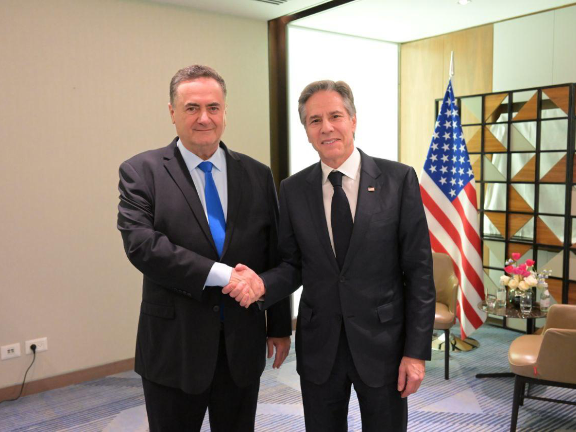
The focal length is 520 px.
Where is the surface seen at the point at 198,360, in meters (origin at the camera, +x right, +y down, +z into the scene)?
(-0.32, 0.52, 1.87)

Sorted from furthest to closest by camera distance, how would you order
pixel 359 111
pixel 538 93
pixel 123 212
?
pixel 359 111
pixel 538 93
pixel 123 212

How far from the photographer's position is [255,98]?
4.80 meters

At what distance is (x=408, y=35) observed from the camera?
540 cm

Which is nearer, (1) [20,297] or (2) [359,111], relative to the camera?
(1) [20,297]

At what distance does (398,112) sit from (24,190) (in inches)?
153

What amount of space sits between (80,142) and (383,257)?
9.59ft

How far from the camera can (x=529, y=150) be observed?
15.0 feet

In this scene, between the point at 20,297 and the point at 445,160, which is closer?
the point at 20,297

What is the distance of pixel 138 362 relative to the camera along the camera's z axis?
6.49 feet

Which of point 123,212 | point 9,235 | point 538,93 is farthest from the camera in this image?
point 538,93

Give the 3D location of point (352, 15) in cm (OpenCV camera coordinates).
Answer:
(58, -178, 462)

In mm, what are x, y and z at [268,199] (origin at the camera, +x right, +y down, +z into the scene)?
(-76, -68, 2078)

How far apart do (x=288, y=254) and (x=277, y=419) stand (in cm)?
183

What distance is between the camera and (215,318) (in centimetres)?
188

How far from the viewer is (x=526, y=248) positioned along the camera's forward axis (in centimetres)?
470

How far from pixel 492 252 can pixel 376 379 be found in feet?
11.9

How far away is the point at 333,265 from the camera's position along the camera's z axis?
182 cm

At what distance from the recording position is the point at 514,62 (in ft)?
15.5

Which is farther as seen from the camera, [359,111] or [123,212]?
[359,111]

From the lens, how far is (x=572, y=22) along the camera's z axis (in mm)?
4255

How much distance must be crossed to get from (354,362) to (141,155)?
3.55 ft

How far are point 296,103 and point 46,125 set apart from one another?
2.23 metres
